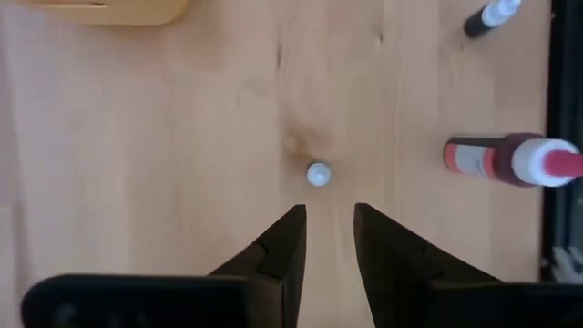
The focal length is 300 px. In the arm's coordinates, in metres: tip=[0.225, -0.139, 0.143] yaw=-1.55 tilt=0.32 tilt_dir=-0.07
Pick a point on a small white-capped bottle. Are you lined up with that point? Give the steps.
Small white-capped bottle: at (318, 174)
Going straight down, the gripper lands at: (301, 182)
Error right in the image ≈ 0.011 m
Error up in the image ≈ 0.010 m
Image right, in the arm's axes = (cos(yaw), sin(yaw)) = (cos(-1.55), sin(-1.55)) = (0.021, -1.000)
Image up, in the arm's axes = (-sin(yaw), cos(yaw)) = (1.000, 0.021)
Move = error right × image right + error up × image up = 0.011 × (0.021, -1.000) + 0.010 × (1.000, 0.021) = (0.010, -0.011) m
Goal = tip + move = (0.225, -0.139) + (0.010, -0.011) = (0.235, -0.150) m
Distance to move = √(0.010² + (-0.011)²) = 0.015 m
Lined up (within 0.02 m)? 0.015 < 0.02, so yes
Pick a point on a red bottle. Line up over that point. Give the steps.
Red bottle: at (510, 159)
Going straight down, the gripper lands at: (301, 182)
Error right in the image ≈ 0.124 m
Error up in the image ≈ 0.021 m
Image right, in the arm's axes = (cos(yaw), sin(yaw)) = (cos(-1.55), sin(-1.55)) = (0.021, -1.000)
Image up, in the arm's axes = (-sin(yaw), cos(yaw)) = (1.000, 0.021)
Move = error right × image right + error up × image up = 0.124 × (0.021, -1.000) + 0.021 × (1.000, 0.021) = (0.024, -0.124) m
Goal = tip + move = (0.225, -0.139) + (0.024, -0.124) = (0.249, -0.263) m
Distance to move = √(0.024² + (-0.124)²) = 0.126 m
Lined up already (within 0.02 m)? 0.126 ≥ 0.02, so no
